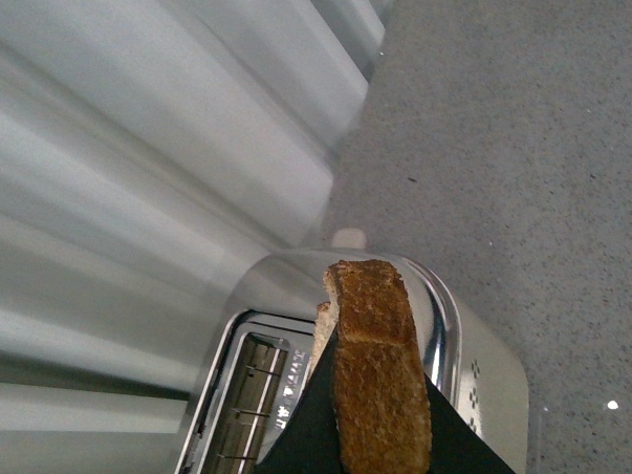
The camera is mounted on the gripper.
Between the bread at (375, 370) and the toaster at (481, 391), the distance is 16 cm.
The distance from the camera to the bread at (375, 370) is 7 cm.
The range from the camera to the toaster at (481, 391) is 20 cm.
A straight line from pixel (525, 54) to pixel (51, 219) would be 49 cm long.
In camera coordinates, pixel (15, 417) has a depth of 27 cm.
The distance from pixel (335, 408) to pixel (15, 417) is 30 cm.
